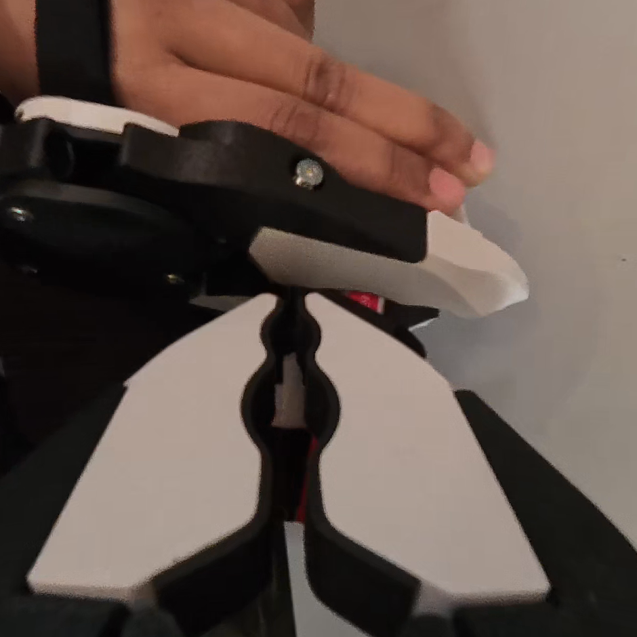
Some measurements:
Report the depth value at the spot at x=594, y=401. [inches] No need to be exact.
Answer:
8 in
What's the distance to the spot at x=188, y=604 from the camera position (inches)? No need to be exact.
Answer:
3 in
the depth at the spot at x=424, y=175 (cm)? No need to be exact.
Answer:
14 cm
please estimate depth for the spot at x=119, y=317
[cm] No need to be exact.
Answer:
31 cm
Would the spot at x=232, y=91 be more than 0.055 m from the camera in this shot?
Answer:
Yes
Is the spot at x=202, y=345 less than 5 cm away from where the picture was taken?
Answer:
No
